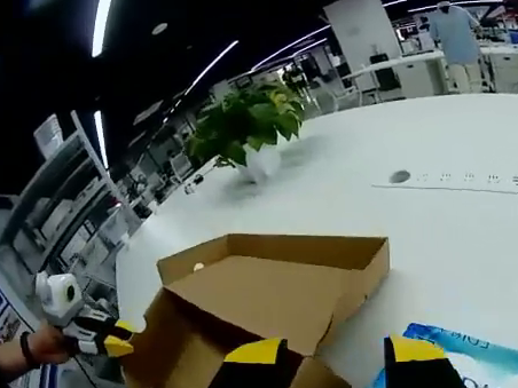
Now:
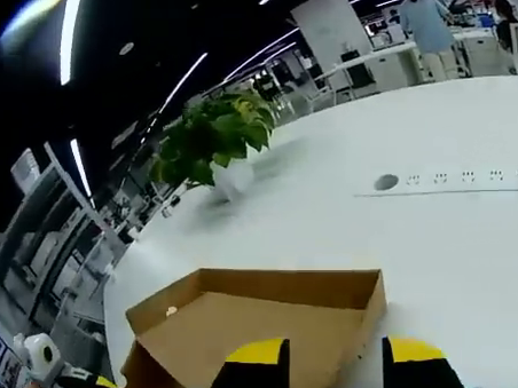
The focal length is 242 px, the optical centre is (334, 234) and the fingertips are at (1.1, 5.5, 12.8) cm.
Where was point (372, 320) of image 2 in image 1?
[375, 279]
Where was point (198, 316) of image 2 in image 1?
[224, 272]
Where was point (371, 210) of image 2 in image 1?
[385, 198]
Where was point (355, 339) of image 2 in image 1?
[358, 290]
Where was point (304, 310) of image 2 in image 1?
[315, 269]
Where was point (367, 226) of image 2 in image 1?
[380, 209]
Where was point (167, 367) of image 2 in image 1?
[196, 305]
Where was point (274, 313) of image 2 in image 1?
[296, 269]
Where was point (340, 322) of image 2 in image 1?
[345, 278]
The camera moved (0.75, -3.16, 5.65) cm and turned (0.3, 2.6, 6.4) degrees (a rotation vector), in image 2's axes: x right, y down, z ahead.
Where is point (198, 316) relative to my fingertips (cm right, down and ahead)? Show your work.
Same point in image 1: (224, 272)
Lens distortion: too large to triangulate
Depth ≈ 27.1 cm
Right of the camera ≈ -18.0 cm
Down from the camera ≈ 11.0 cm
Offset = (right, down, depth) − fingertips = (-18.0, 11.0, 27.1) − (1.1, 5.5, 12.8) = (-19.1, 5.5, 14.3) cm
Would the fingertips close on that exact spot? no
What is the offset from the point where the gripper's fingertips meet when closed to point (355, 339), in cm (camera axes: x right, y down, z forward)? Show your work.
Same point in image 1: (358, 290)
Lens distortion: too large to triangulate
Depth ≈ 16.0 cm
Right of the camera ≈ 1.5 cm
Down from the camera ≈ 7.5 cm
Offset = (right, down, depth) − fingertips = (1.5, 7.5, 16.0) − (1.1, 5.5, 12.8) = (0.4, 2.0, 3.2) cm
Would the fingertips close on that exact spot? no
